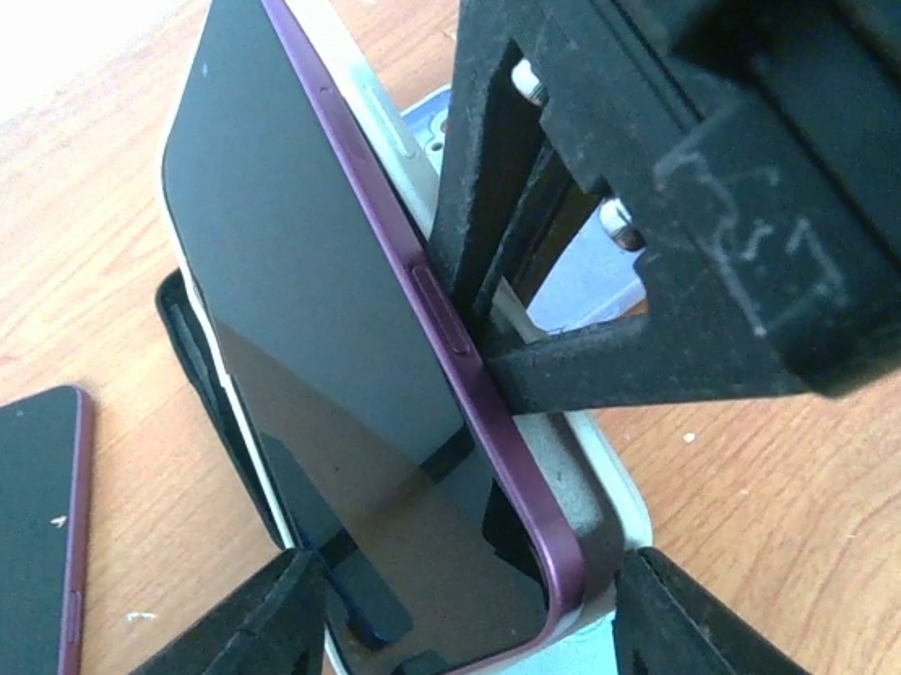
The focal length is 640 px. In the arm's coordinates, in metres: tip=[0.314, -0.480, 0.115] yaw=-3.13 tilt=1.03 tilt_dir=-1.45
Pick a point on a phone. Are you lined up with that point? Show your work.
Phone: at (395, 466)
Where the gripper would land if lowered vertically: (475, 595)
Gap right in the image ≈ -0.015 m
Gap up in the image ≈ 0.023 m
Image right, in the arm's axes = (cos(yaw), sin(yaw)) = (cos(-3.13), sin(-3.13)) = (-1.000, -0.012)
Image up, in the arm's axes = (-sin(yaw), cos(yaw)) = (0.012, -1.000)
Move = gap right · image right + gap up · image up = -0.015 · (-1.000, -0.012) + 0.023 · (0.012, -1.000) = (0.015, -0.023) m
Target = tip + move = (0.314, -0.480) + (0.015, -0.023) = (0.329, -0.503) m
Distance to move = √(0.015² + (-0.023)²) = 0.027 m
Lined up (within 0.02 m)? 0.027 ≥ 0.02, so no
